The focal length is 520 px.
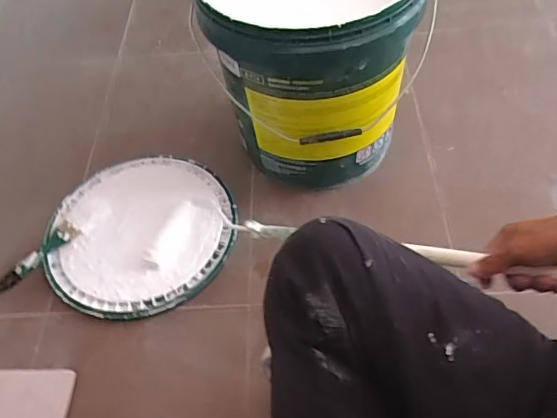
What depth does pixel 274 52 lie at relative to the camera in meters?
0.63

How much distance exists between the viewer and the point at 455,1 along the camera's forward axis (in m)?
1.19

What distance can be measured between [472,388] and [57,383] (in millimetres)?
548

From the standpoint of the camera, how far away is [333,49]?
0.62 m

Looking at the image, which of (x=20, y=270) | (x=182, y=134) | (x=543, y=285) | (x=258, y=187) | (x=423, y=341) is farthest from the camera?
(x=182, y=134)

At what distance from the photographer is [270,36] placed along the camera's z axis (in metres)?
0.61

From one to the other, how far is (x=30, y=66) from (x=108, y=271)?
62.2 centimetres

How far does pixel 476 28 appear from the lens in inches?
44.36

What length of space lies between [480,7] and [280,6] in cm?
56.6

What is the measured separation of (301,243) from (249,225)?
0.27 metres

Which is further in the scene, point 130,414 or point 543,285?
point 130,414

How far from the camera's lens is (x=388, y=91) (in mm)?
743

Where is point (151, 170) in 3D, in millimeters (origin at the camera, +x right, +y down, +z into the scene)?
(-229, -69, 932)

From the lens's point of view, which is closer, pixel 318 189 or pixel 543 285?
pixel 543 285

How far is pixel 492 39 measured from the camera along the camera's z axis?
3.634 ft

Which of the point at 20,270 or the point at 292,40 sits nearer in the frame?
the point at 292,40

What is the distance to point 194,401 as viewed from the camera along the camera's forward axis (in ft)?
2.26

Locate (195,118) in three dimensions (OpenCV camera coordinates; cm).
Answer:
(-16.9, -18.4, 105.5)

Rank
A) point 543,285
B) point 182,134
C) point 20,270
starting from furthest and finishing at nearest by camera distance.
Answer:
point 182,134 > point 20,270 > point 543,285

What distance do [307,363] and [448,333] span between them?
134 mm

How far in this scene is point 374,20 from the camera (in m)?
0.61

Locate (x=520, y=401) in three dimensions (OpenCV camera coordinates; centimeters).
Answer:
(20.8, 16.5, 44.5)

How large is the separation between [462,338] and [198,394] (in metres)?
0.38
